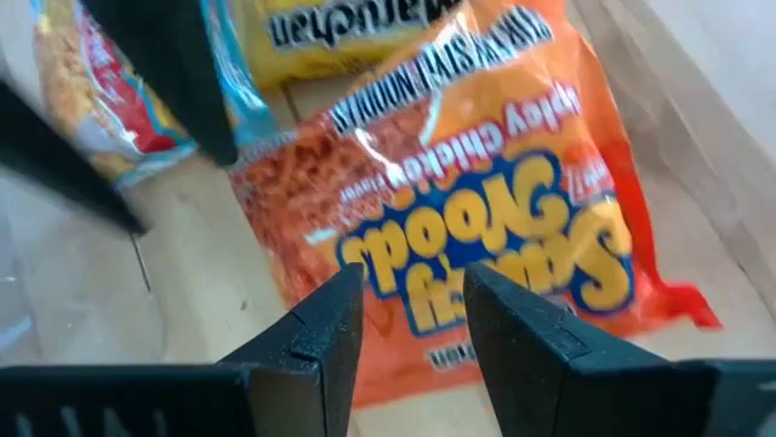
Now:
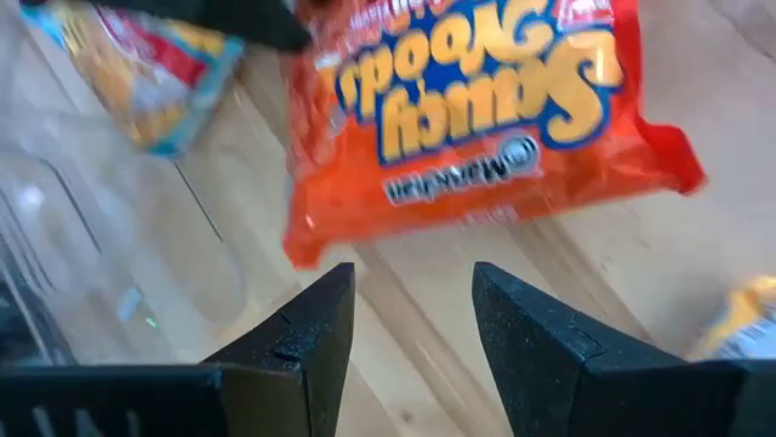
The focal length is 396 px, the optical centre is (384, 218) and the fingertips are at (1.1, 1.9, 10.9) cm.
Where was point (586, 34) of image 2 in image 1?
[599, 206]
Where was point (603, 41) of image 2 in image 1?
[614, 210]
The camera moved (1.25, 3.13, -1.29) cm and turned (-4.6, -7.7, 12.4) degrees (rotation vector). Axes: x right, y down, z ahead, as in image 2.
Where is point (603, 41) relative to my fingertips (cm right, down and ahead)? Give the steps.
In image 1: (614, 210)
Lens distortion: small
Without the rotation = (614, 210) rotated by (4.6, 7.7, -12.4) degrees = (683, 115)
Shift in x = 683 - 603 = 80 px
Pixels from centre = 683 - 384 = 299 px
Depth = (focal length · move right - pixels from centre · move ahead) / shift = (396 · 1.25 - 299 · (-1.29)) / 80 = (495 - (-385.71)) / 80 = 880.71 / 80 = 11.0 cm
Right of the camera = (x - centre x) · depth / focal length = (603 - 384) · 11.0 / 396 = 6.1 cm
Down from the camera = (y - centre y) · depth / focal length = (41 - 218) · 11.0 / 396 = -4.9 cm
From the fingertips = (right, down, depth) - fingertips = (6.1, -4.9, 11.0) - (1.1, 1.9, 10.9) = (5.0, -6.8, 0.1) cm
Between the fingers? no
